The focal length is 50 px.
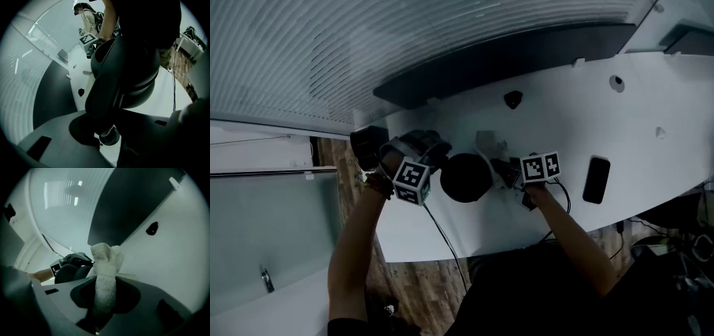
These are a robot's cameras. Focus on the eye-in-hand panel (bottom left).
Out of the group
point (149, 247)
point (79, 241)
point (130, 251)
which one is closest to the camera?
point (149, 247)

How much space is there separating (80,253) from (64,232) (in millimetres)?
488

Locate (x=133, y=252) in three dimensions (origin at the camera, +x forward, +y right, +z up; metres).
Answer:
(0.210, 0.127, -0.002)

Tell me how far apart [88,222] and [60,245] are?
2.494 feet

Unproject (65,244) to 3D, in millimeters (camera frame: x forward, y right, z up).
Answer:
(641, -623, 112)

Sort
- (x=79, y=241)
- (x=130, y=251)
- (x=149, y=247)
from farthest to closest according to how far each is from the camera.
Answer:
(x=79, y=241), (x=130, y=251), (x=149, y=247)

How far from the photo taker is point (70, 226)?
0.38 metres

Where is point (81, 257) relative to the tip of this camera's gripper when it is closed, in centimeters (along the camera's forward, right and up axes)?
(9.1, -9.7, 2.9)

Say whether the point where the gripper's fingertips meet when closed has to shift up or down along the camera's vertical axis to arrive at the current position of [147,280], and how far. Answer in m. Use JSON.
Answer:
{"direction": "down", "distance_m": 0.025}

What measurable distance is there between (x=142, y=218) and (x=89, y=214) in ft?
1.03

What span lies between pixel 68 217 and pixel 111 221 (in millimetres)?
371

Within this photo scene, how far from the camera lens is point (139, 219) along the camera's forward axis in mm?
190

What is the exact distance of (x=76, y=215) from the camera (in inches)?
11.46

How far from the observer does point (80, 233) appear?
1.402 ft

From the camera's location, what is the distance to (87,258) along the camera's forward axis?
0.668ft

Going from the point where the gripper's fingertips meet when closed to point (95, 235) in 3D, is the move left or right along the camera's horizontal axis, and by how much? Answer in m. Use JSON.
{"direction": "left", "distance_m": 0.070}

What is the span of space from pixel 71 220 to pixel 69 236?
22.4cm

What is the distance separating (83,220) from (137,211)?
36.0 cm

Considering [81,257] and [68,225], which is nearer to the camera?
[81,257]

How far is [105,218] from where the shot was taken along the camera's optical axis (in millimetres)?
233

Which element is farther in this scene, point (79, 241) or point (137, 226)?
point (79, 241)

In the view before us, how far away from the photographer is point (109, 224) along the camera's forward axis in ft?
0.84

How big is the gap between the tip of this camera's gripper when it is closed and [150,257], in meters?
0.15

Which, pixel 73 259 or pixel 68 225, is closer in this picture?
pixel 73 259

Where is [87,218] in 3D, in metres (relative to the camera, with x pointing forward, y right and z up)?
(0.306, -0.131, 0.242)

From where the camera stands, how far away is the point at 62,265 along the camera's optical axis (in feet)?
0.56

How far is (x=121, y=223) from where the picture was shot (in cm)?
23.3
